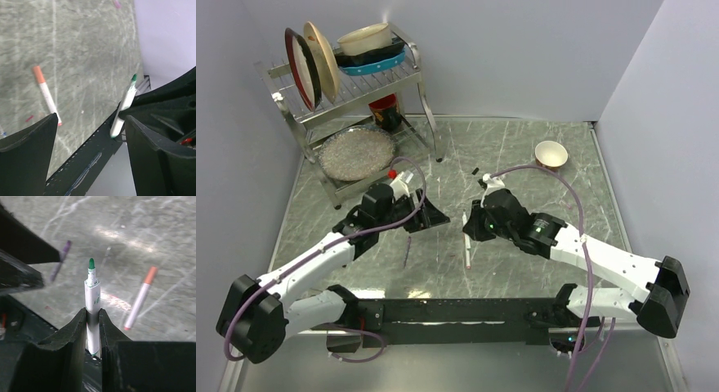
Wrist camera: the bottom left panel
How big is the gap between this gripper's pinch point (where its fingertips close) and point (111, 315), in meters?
0.168

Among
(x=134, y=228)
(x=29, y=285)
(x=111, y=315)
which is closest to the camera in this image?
(x=29, y=285)

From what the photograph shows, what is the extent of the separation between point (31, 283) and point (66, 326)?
5.3 centimetres

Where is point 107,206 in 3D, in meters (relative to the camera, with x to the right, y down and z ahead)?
(0.018, -0.166, 0.302)

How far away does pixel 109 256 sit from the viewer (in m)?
0.307

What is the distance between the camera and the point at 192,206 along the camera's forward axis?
24.3 cm

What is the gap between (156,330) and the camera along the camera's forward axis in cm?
27.8

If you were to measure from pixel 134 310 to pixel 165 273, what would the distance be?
0.080m

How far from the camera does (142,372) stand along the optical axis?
3.0cm

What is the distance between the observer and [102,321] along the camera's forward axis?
0.109 m

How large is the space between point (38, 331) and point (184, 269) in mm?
346

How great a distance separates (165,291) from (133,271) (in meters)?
0.066

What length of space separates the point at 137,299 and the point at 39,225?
0.937 ft

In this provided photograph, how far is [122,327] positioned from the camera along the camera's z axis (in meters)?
0.305

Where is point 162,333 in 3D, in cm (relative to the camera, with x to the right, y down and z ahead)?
(11.1, 6.8, 27.4)

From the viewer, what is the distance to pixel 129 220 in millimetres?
286

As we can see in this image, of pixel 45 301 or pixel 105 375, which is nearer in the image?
pixel 105 375

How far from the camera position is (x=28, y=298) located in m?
0.406

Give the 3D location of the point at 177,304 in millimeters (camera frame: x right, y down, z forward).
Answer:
(130, 17, 261)

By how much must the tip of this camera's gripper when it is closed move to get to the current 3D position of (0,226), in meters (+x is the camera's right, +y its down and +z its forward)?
(-0.101, -0.091, 0.023)

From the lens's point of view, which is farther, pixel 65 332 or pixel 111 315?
pixel 111 315

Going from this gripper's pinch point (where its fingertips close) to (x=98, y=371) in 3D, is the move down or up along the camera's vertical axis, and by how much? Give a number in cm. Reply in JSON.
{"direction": "down", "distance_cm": 14.2}

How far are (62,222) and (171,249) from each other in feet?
0.756

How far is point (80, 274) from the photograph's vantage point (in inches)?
13.23

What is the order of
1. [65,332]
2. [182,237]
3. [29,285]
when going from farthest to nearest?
[182,237] → [29,285] → [65,332]

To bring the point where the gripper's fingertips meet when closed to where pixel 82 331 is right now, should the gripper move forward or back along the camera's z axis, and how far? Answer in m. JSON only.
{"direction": "back", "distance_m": 0.047}

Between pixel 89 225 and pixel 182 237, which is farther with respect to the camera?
pixel 89 225
